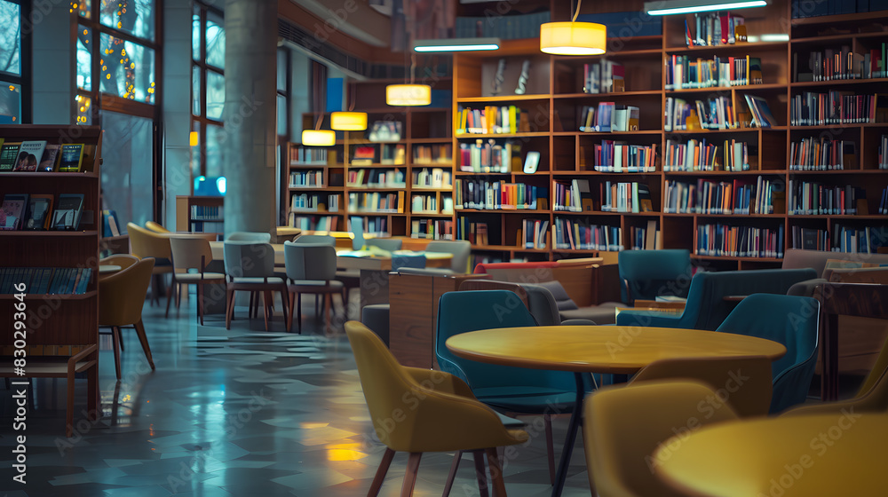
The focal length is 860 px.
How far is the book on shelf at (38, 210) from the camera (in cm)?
473.4
